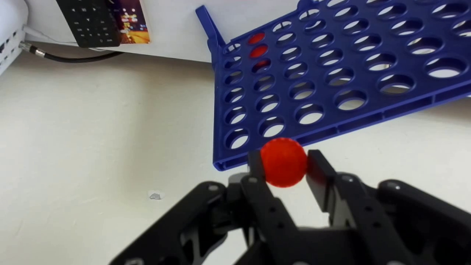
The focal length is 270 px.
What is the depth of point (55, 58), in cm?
39.5
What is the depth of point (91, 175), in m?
0.34
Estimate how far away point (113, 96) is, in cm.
43.0
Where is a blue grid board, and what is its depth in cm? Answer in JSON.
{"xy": [354, 63], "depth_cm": 24.6}
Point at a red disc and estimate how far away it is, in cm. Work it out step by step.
Location: (282, 152)
Edges: (280, 137), (290, 186)
Apparent size = √((290 - 280)² + (186 - 137)²) = 50 px
Actual size ≈ 3.0 cm
Distance from the camera = focal length · actual size / apparent size = 270 · 3.0 / 50 = 16.2 cm
